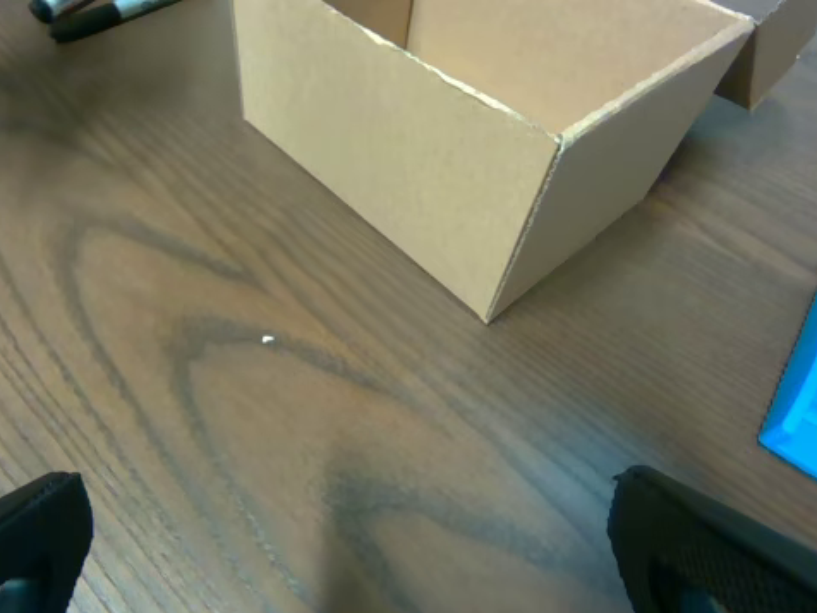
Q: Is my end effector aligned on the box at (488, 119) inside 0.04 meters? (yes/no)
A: No.
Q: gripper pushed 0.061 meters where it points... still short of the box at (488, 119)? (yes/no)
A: Yes.
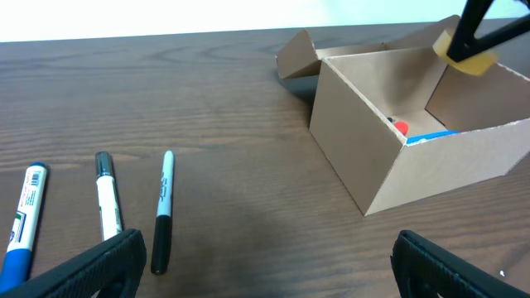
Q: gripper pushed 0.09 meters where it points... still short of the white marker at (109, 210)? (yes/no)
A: Yes.
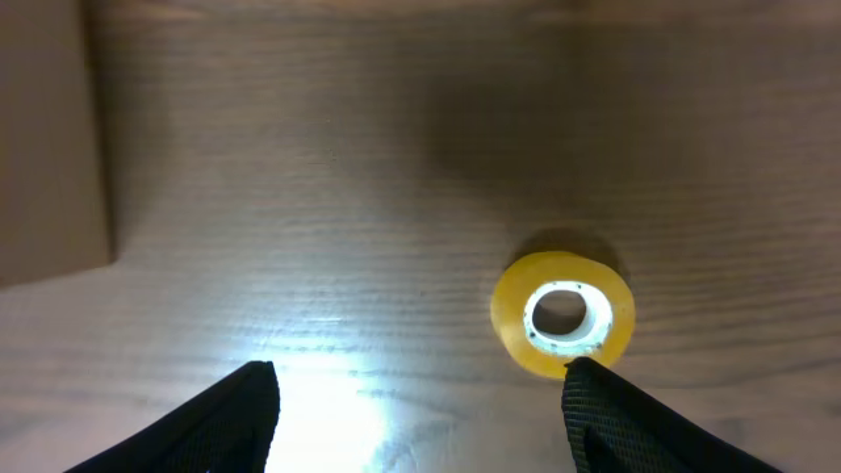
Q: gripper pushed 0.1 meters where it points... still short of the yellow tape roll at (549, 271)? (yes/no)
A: No.
